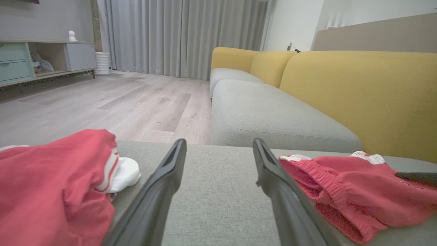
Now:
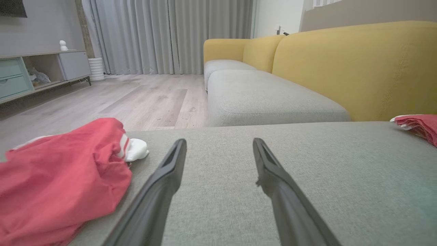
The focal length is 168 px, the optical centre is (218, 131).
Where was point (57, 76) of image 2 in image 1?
[61, 65]
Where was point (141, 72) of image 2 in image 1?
[147, 71]
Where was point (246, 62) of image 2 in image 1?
[254, 73]
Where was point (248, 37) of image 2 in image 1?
[258, 49]
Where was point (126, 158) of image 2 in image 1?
[110, 189]
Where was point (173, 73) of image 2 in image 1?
[179, 76]
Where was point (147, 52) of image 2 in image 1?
[155, 52]
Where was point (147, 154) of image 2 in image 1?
[139, 179]
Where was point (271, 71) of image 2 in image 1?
[278, 86]
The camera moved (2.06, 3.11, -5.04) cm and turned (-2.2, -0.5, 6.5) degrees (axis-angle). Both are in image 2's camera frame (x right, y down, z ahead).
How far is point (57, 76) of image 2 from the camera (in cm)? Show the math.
Same point in image 1: (61, 65)
Lens distortion: too large to triangulate
Estimated depth ≈ 190.1 cm
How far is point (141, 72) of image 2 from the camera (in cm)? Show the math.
Same point in image 1: (147, 71)
Lens distortion: small
Without the rotation = (147, 71) rotated by (2.2, 0.5, -6.5) degrees = (141, 72)
Shift in x = 141 - 141 = 0 px, too small to triangulate
Estimated depth ≈ 338.8 cm
